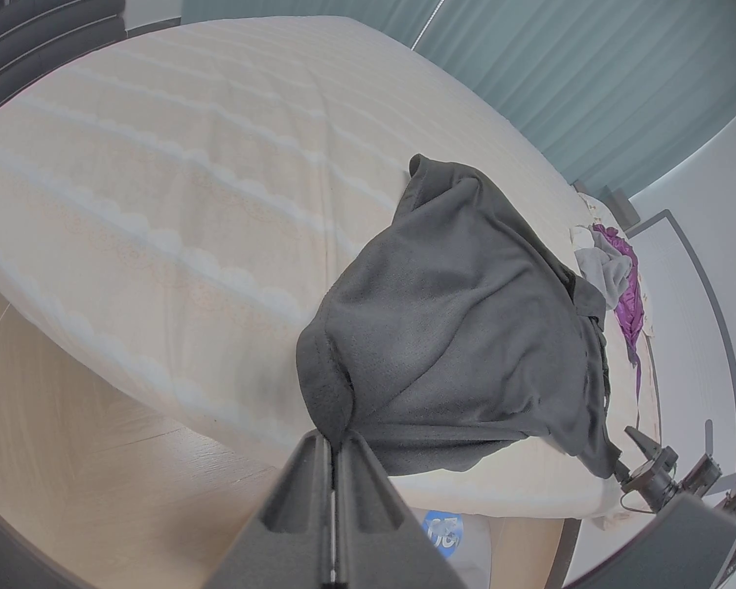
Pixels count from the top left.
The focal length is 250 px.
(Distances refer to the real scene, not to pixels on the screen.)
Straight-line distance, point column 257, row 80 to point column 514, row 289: 419mm.
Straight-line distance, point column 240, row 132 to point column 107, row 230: 149mm.
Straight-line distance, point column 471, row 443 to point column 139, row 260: 264mm.
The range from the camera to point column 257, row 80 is 251mm.
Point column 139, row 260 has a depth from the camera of 119mm.
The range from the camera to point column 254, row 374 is 134mm.
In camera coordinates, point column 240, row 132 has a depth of 197mm.
